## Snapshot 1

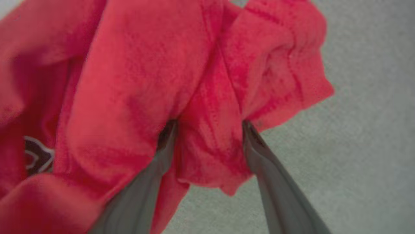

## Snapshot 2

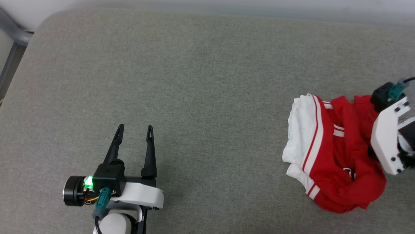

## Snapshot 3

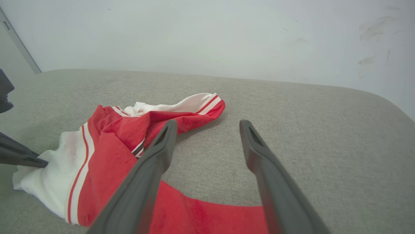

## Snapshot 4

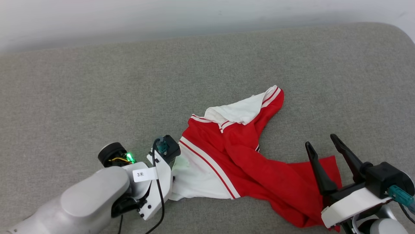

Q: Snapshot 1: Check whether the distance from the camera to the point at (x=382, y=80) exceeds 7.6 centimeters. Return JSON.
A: {"estimate": true}
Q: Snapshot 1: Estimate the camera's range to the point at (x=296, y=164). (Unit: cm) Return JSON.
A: {"estimate_cm": 13.3}
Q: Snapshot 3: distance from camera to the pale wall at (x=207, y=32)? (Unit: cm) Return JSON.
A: {"estimate_cm": 52.3}
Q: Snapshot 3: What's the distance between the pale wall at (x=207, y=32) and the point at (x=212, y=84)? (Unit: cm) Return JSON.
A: {"estimate_cm": 24.3}
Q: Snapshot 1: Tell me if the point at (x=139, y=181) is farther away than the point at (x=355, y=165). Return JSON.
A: {"estimate": false}
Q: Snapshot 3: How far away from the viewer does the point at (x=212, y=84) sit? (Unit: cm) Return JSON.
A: {"estimate_cm": 38.6}
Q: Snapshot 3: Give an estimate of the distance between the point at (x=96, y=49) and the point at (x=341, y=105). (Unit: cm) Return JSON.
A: {"estimate_cm": 85.7}
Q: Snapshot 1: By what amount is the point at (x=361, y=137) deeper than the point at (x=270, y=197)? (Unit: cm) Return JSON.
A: {"estimate_cm": 6.9}
